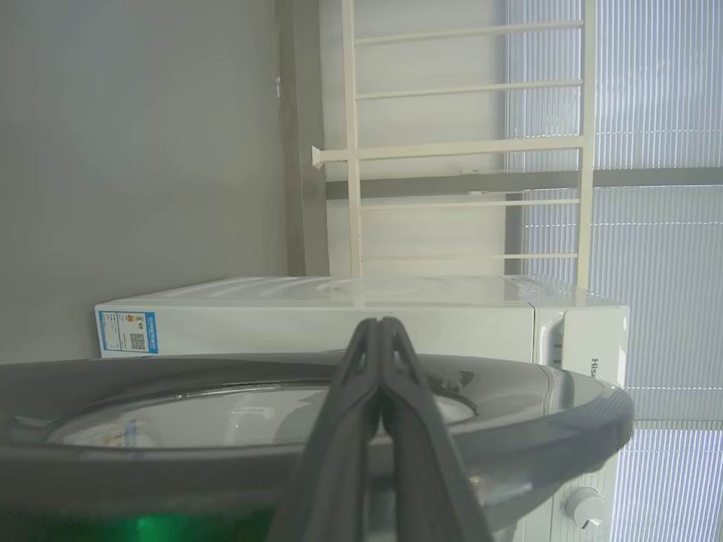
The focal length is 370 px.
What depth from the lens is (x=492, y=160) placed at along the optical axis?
109.6 cm

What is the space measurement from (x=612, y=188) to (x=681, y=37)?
1.538ft

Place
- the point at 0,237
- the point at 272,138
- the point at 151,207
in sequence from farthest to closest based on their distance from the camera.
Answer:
the point at 272,138 > the point at 151,207 > the point at 0,237

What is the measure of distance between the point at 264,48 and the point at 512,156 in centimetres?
75.9

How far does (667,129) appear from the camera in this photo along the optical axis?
99.9 cm

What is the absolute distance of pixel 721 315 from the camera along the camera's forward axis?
3.487 feet

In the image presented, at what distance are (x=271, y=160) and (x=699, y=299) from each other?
4.478 feet

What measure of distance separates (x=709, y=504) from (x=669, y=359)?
58.0 cm

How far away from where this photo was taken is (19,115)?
0.488 meters

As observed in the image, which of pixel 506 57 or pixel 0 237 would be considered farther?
pixel 506 57

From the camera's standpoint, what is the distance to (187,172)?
75.2 centimetres

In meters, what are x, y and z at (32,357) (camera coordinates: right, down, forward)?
(-0.435, 0.114, 0.507)

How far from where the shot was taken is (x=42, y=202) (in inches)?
20.53

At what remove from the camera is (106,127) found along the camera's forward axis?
605 mm

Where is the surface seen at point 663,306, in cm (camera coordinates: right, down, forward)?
(96.1, 11.6, 109.5)

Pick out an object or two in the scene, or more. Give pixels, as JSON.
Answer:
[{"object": "white rack", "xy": [465, 151]}]

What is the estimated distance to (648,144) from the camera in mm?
1018

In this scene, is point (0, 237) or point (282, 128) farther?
point (282, 128)
